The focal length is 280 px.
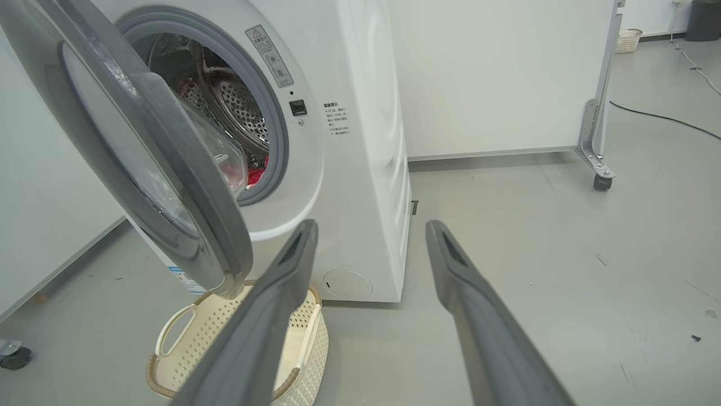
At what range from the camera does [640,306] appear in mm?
509

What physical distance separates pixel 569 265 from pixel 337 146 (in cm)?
60.0

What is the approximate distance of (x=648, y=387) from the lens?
1.324ft

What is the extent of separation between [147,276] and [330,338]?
0.725 m

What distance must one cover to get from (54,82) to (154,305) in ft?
2.020

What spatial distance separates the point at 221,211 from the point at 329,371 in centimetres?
42.6

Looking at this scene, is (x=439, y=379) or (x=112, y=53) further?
(x=439, y=379)

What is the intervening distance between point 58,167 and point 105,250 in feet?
1.180

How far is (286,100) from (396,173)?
0.975ft

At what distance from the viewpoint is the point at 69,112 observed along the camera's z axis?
43.2cm

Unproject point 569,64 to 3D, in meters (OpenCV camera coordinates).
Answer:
(0.585, -0.433, 0.749)

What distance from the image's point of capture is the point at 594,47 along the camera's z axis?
0.712 metres

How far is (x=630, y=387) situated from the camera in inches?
16.17

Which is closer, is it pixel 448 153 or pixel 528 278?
pixel 528 278

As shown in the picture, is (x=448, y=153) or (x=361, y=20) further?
(x=448, y=153)

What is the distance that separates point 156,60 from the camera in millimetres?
495

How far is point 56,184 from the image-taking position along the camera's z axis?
3.036 feet

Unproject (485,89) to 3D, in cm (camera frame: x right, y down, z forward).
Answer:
(37.8, -39.6, 83.1)

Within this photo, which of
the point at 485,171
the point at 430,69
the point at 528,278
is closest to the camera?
the point at 528,278

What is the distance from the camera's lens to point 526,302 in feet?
1.875

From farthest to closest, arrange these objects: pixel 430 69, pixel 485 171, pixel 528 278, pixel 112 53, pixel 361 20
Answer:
pixel 485 171
pixel 430 69
pixel 528 278
pixel 361 20
pixel 112 53

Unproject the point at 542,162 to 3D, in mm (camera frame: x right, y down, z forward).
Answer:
(664, -209, 997)

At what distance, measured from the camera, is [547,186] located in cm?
87.7
